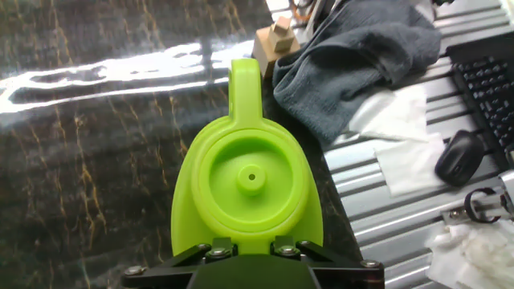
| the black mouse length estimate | 0.097 meters |
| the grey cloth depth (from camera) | 0.591 meters |
